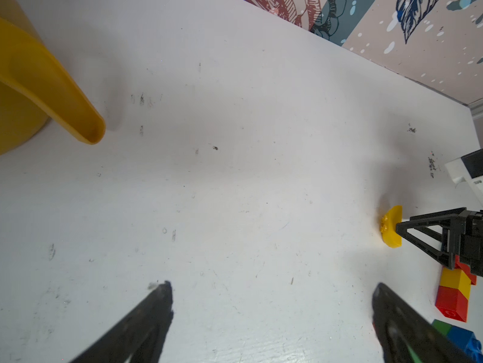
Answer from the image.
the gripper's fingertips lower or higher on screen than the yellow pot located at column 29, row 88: lower
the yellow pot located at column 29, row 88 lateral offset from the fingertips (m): left by 0.142
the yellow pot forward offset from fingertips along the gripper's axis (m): 0.067
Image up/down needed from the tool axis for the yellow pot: up
